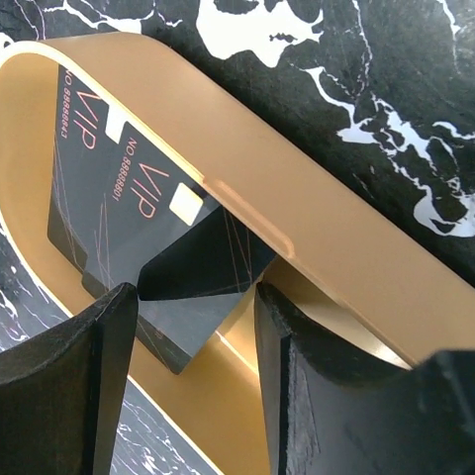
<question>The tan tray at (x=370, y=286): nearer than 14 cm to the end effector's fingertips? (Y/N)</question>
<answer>Y</answer>
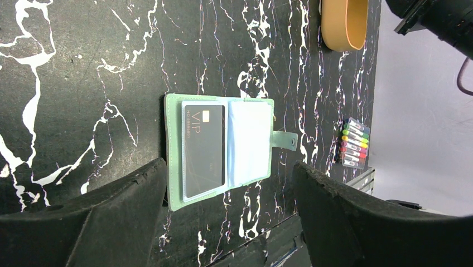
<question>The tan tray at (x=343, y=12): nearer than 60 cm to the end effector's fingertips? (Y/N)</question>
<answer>Y</answer>
